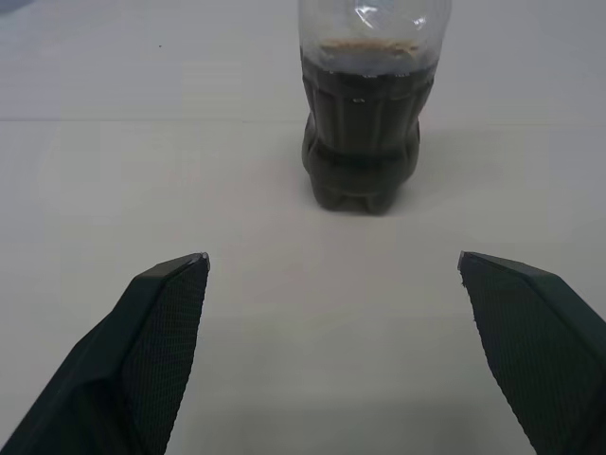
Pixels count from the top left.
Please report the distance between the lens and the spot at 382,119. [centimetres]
About 14.9 cm.

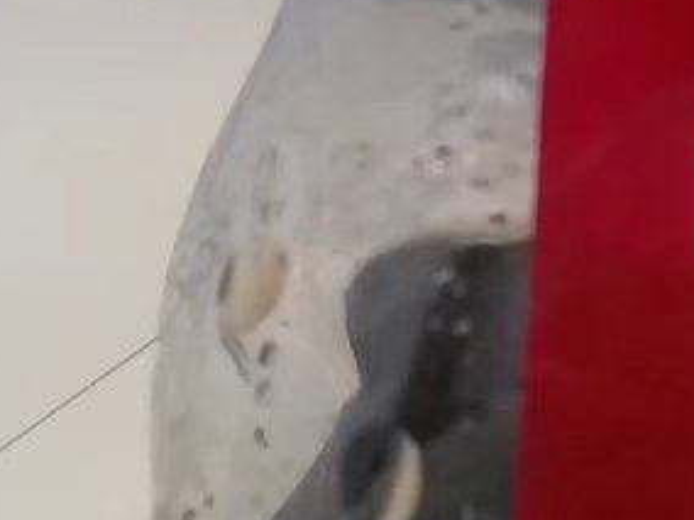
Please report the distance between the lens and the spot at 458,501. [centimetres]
About 8.7 cm.

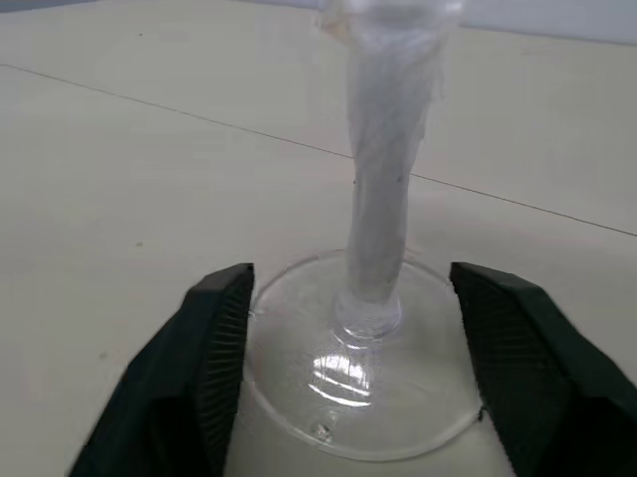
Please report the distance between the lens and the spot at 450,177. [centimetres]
About 19.3 cm.

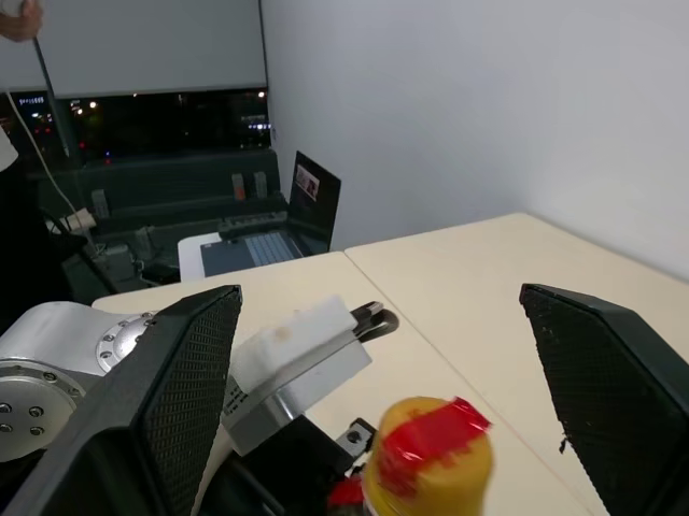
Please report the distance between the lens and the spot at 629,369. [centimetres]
About 6.6 cm.

